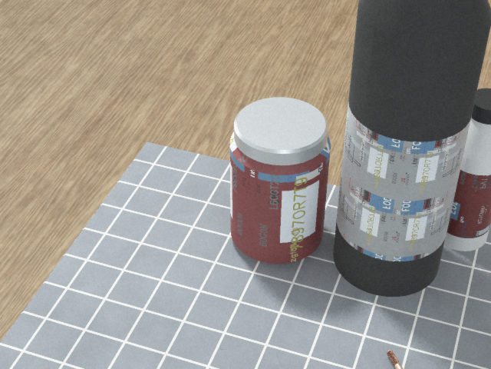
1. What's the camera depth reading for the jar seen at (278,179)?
About 0.65 meters.
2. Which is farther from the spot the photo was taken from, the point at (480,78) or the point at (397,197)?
The point at (480,78) is further.
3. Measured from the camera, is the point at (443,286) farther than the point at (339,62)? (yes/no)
No.
